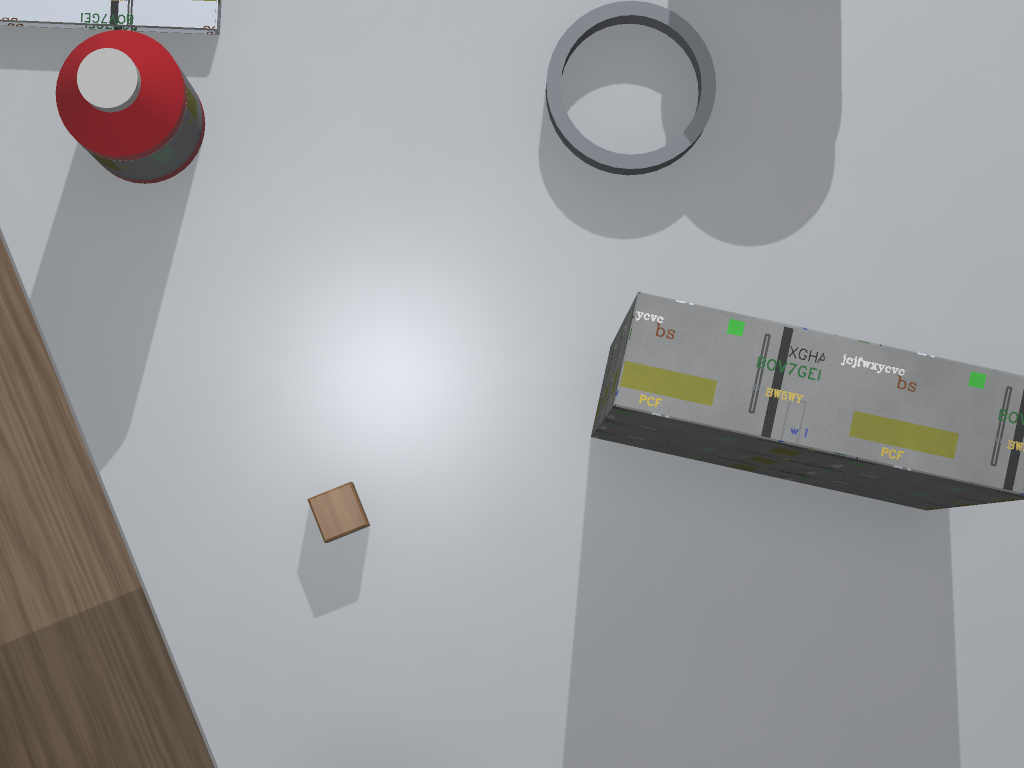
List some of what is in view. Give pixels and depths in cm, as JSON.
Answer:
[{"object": "bottle", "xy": [130, 106], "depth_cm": 135.6}, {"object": "box", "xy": [812, 407], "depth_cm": 116.7}]

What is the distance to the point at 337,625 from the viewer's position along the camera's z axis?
1.465m

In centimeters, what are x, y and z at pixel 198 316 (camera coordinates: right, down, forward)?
(-17.1, -3.7, 147.6)

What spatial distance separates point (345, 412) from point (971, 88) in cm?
38.6

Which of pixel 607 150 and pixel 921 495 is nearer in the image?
pixel 921 495

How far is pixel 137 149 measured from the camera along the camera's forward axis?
1.378 m

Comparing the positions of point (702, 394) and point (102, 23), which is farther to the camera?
point (102, 23)

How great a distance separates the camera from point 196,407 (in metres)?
1.473

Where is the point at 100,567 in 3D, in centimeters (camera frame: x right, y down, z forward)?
(-36.2, 16.1, 238.1)

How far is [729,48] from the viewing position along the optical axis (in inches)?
58.51

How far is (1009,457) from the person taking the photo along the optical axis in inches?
45.90

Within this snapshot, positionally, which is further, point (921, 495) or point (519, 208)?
point (519, 208)

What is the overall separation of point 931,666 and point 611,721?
0.577 ft

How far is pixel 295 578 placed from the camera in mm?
1467

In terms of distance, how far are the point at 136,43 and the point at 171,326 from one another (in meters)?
0.174

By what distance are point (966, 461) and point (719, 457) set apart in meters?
0.244

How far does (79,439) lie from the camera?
94.03 inches

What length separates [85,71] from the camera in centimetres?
133.9
